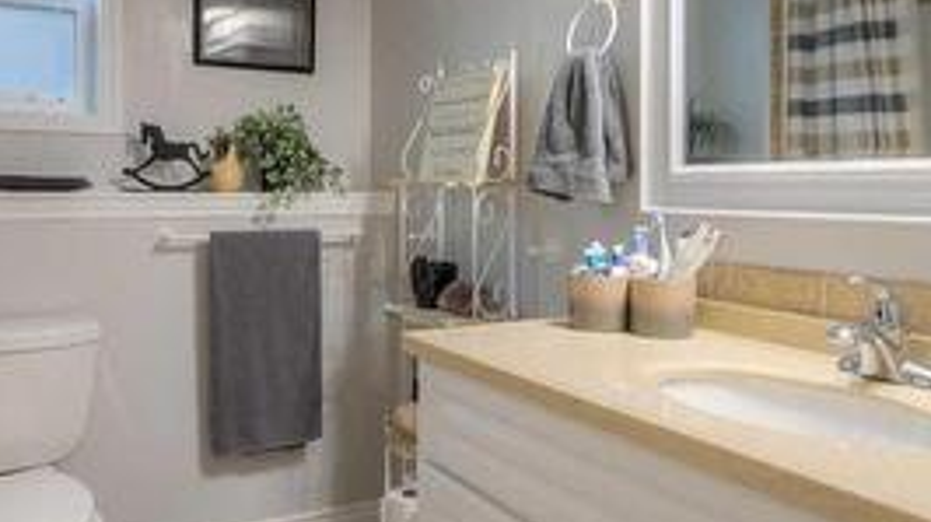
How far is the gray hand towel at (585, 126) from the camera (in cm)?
159.1
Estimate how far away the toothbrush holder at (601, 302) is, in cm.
140.2
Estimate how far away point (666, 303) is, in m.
1.343
